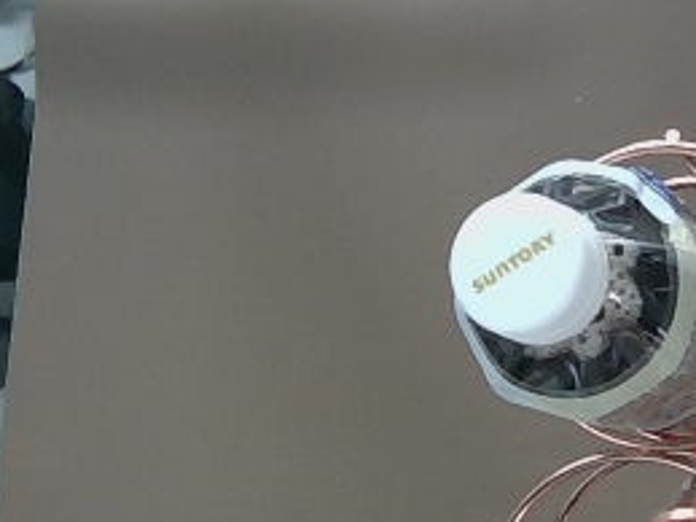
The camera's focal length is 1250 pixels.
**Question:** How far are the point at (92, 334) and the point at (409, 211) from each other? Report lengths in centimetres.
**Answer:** About 17.7 cm.

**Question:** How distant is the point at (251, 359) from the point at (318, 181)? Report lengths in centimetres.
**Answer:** Best guess: 9.5 cm.

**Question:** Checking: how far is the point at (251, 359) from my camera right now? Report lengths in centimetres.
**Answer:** The point at (251, 359) sits about 64.2 cm away.

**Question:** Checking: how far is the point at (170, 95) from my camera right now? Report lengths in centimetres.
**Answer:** Roughly 66.7 cm from the viewpoint.

